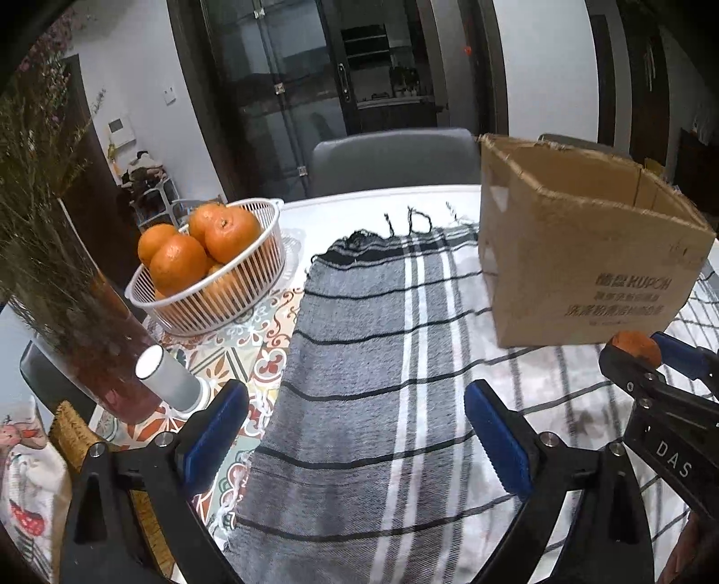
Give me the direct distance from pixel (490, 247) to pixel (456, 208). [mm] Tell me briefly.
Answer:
Around 208 millimetres, point to point.
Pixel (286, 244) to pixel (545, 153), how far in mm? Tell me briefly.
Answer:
Roughly 389 millimetres in a straight line.
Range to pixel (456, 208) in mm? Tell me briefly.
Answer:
The depth is 421 millimetres.
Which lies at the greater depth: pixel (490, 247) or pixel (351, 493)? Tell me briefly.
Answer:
Pixel (490, 247) is further.
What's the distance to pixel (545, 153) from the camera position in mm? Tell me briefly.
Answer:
About 203 millimetres.
